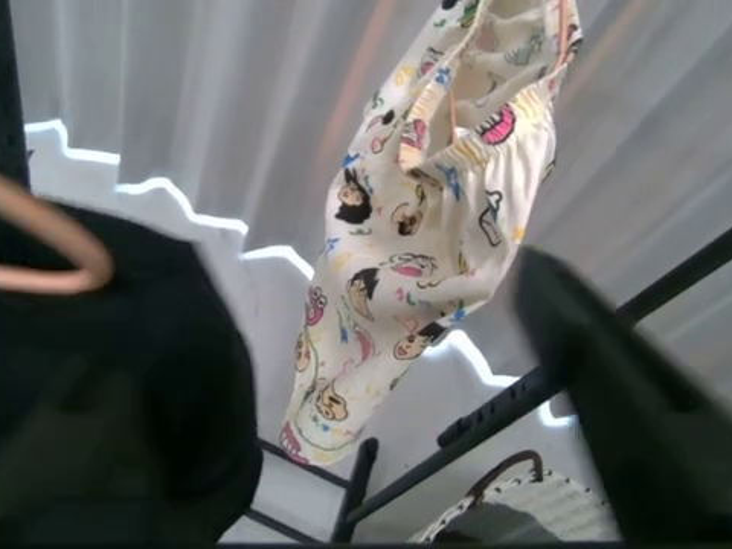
- the spot at <433, 505> distance from lens (mm): 1138
- farther object (the spot at <84, 153> | the spot at <542, 220>): spot at <84, 153>
- 3D distance between the spot at <542, 220> and the spot at <581, 206> (mm): 81
- distance camera to the spot at <581, 206> (mm): 1055
- Euclidean distance the spot at <433, 505> to the spot at <84, 153> (mm): 1297
- the spot at <539, 87> distance from viewpoint (mm): 335
